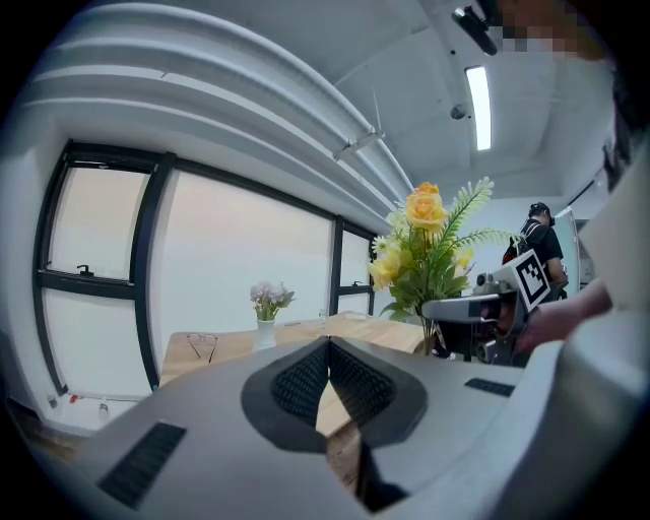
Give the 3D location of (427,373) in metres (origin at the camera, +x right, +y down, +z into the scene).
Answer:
(0.046, 0.051, 0.053)

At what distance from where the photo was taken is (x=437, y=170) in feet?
7.258

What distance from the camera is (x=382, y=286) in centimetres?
20.0

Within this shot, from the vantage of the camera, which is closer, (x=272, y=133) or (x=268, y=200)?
(x=272, y=133)

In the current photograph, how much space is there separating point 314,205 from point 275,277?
0.805 m

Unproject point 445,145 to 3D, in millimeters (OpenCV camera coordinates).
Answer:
(1800, -1739, 1633)

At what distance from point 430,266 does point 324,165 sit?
1305 mm

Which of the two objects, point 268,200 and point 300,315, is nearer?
point 268,200

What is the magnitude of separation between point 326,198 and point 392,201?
858 millimetres

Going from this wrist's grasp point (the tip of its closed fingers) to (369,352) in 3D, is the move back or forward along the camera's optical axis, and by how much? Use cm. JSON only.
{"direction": "back", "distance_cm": 2.7}

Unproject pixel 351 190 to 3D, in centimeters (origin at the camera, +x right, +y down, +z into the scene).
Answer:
(27.0, -73.3, 149.9)

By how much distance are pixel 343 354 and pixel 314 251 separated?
1.492 metres

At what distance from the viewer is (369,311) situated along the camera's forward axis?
7.416ft

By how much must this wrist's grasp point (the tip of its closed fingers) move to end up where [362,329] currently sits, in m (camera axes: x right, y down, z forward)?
(0.229, 0.399, 0.833)

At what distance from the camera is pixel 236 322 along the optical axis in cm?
100.9

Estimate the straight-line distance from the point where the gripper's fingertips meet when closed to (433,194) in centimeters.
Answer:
16.9

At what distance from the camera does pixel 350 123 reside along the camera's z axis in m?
0.731

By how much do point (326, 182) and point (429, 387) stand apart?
141.3 cm

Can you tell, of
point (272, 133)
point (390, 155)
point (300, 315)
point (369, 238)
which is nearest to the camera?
point (272, 133)

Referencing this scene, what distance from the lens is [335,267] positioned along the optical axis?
5.581ft

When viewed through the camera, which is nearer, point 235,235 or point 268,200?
point 235,235

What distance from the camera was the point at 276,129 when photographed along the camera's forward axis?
81.0cm

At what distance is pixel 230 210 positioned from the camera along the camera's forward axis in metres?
1.006

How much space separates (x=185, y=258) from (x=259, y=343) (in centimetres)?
84.3

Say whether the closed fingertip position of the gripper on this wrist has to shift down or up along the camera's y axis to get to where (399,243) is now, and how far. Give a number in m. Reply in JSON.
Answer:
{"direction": "up", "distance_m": 0.078}

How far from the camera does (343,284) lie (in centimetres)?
185.1

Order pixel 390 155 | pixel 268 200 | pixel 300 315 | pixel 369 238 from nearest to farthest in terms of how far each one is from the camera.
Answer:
pixel 390 155
pixel 268 200
pixel 300 315
pixel 369 238
